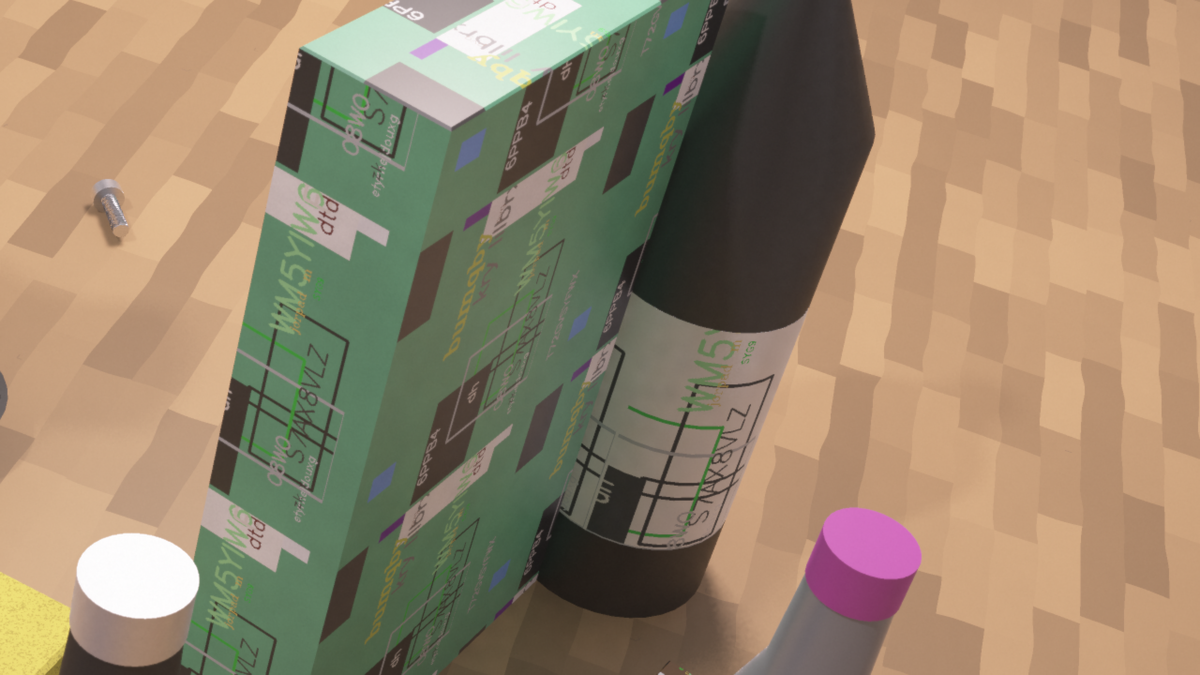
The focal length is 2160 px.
The camera sees the spot at pixel (600, 453) at a depth of 0.877 m.
Of the spot at pixel (298, 546) and the spot at pixel (216, 278), nearest the camera position is the spot at pixel (298, 546).
The bolt at (111, 204) is at a depth of 1.043 m.
The distance separating the bolt at (111, 204) and the spot at pixel (216, 278) is roughly 0.063 m.
A straight line from the spot at pixel (600, 453) to the spot at pixel (907, 621) would be 0.183 m long.
Measured from the camera, the spot at pixel (566, 528) is 0.903 m away.
